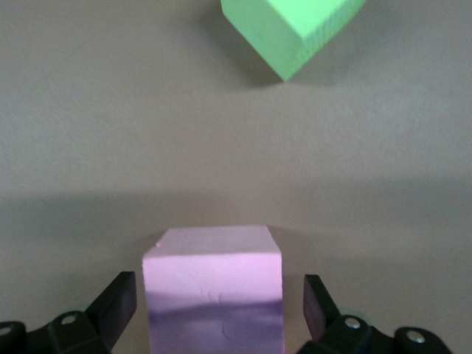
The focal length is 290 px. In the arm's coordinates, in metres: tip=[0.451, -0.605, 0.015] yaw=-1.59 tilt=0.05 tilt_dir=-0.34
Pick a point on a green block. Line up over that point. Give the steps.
Green block: at (295, 30)
Going straight down, the gripper lands at: (220, 288)
Offset right in the image ≈ 0.037 m
Offset up in the image ≈ 0.128 m
Image right, in the arm's axes = (cos(yaw), sin(yaw)) = (cos(-1.59), sin(-1.59)) = (-0.019, -1.000)
Image up, in the arm's axes = (-sin(yaw), cos(yaw)) = (1.000, -0.019)
Move = offset right · image right + offset up · image up = 0.037 · (-0.019, -1.000) + 0.128 · (1.000, -0.019) = (0.127, -0.039) m
New position = tip + move = (0.451, -0.605) + (0.127, -0.039) = (0.578, -0.644) m
Distance to move = √(0.127² + (-0.039)²) = 0.133 m
Lined up to begin with (within 0.02 m)? 0.133 ≥ 0.02, so no
